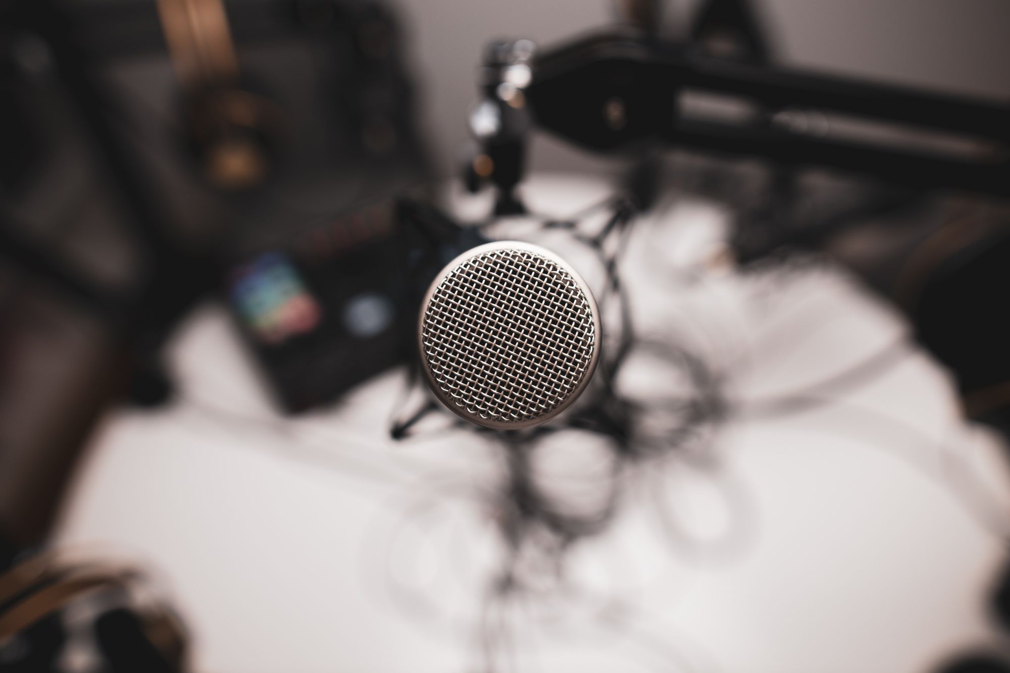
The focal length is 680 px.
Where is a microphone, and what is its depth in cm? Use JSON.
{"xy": [509, 335], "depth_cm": 18.2}
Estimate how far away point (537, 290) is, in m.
0.183
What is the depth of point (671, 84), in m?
0.226
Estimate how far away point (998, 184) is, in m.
0.241
